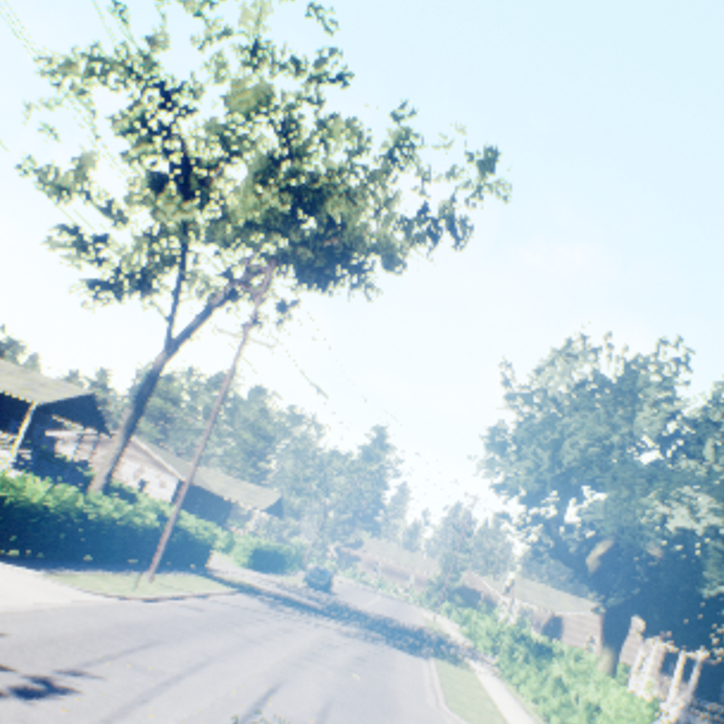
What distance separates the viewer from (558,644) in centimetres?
5740

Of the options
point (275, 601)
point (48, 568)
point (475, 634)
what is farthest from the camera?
point (475, 634)

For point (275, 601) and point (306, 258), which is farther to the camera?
point (275, 601)

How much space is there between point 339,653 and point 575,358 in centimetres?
1359

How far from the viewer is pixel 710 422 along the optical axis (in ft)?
90.1

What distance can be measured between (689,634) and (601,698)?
8.80m

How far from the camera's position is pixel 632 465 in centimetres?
1961

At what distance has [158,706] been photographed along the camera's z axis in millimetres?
11201

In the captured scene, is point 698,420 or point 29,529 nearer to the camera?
point 29,529

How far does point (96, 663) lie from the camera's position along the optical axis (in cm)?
1261

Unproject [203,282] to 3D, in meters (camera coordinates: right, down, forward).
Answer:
(-5.70, -2.65, 29.68)

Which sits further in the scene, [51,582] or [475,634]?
[475,634]

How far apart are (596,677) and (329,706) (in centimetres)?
891

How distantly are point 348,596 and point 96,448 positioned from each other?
22.4 metres

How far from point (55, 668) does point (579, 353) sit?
66.3ft

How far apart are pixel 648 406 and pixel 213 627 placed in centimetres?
1928

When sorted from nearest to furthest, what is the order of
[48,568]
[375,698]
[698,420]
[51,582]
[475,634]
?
[375,698] → [51,582] → [48,568] → [698,420] → [475,634]

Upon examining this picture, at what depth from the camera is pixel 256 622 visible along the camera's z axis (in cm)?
2466

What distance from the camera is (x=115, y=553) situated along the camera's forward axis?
2747 centimetres

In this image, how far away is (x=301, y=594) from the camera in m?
44.3

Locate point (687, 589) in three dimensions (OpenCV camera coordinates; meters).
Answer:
(10.70, 7.52, 23.29)

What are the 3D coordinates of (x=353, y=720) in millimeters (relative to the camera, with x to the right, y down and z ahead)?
(-148, 7257, 14463)

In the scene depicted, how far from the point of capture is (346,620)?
3696cm
